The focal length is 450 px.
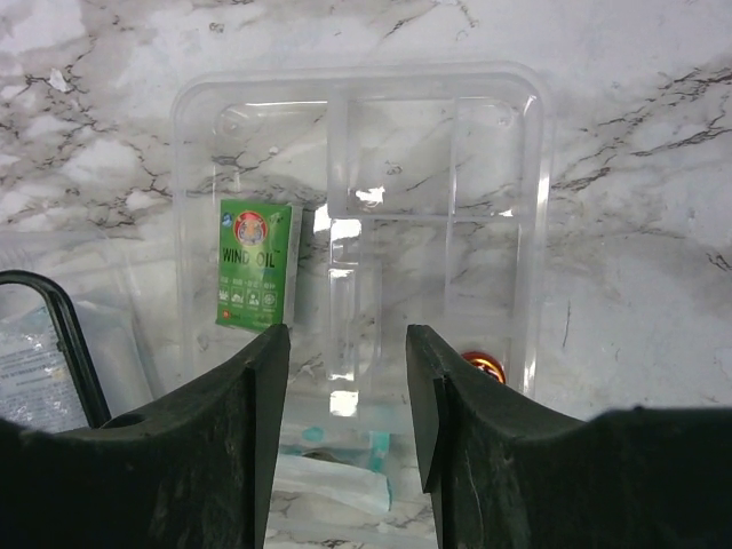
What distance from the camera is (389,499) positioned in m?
0.21

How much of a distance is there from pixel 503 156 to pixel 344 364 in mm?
120

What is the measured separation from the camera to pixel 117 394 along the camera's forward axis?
0.24 metres

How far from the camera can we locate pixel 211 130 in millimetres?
214

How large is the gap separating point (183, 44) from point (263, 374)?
0.18 metres

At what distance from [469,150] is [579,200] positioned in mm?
51

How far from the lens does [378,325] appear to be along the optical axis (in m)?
0.21

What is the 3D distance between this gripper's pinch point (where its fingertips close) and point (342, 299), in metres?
0.07

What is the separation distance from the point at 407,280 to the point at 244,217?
0.08 metres

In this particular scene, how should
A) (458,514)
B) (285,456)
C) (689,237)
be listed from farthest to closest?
(285,456) > (689,237) > (458,514)

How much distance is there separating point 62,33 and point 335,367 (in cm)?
21.4

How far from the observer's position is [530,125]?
0.620 ft

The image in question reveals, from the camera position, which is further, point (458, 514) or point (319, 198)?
point (319, 198)

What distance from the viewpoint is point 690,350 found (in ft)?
0.62

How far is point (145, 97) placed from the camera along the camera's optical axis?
218 millimetres

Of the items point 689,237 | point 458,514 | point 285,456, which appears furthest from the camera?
point 285,456

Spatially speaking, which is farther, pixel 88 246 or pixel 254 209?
pixel 88 246

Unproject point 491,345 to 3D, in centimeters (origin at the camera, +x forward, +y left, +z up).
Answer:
(20.5, -5.6, -3.2)

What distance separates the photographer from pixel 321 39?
0.20 metres

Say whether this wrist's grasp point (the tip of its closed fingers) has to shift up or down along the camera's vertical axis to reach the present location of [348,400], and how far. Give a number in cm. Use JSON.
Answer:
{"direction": "down", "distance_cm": 4.3}

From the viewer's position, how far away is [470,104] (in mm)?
192

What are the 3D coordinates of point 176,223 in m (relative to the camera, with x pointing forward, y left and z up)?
(0.224, 0.096, 0.026)

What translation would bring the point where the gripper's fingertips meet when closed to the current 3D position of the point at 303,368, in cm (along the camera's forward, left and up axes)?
(7.4, 2.5, -2.7)

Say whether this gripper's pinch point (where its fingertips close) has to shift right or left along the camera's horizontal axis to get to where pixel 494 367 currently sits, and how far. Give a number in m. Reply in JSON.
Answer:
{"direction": "right", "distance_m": 0.063}

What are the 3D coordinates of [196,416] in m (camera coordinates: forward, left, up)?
(0.074, 0.028, -0.023)

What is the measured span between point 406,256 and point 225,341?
0.334ft
